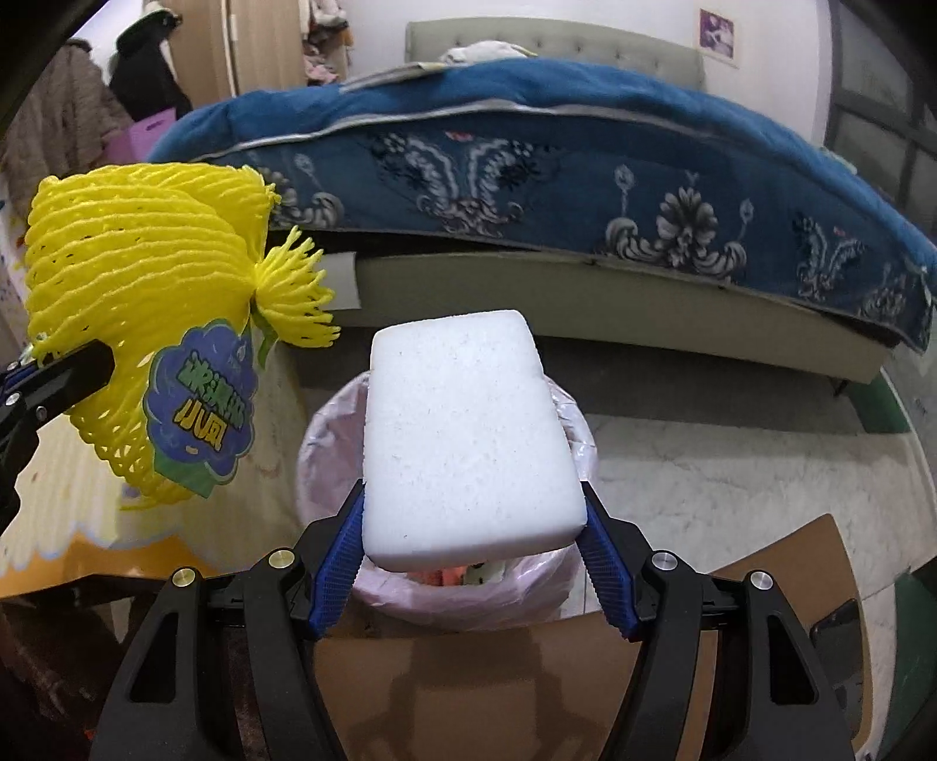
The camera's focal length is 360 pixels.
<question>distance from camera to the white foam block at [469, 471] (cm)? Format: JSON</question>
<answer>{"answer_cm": 10.8}</answer>
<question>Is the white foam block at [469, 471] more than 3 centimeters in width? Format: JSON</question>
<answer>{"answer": true}</answer>
